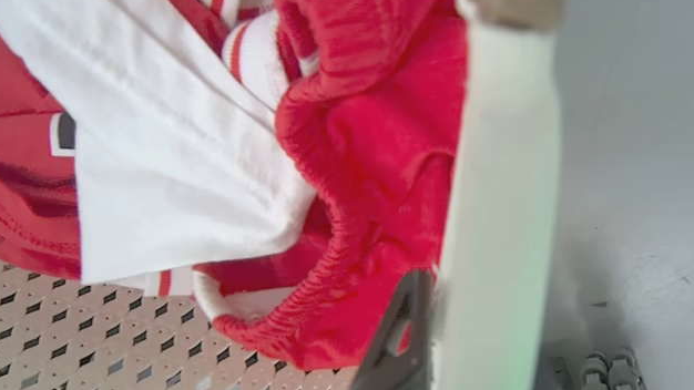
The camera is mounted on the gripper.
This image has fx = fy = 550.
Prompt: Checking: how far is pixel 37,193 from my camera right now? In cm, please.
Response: 23.2

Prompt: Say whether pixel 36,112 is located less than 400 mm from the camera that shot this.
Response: yes

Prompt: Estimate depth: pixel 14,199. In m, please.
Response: 0.230

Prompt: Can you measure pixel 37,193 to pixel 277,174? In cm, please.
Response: 11.0

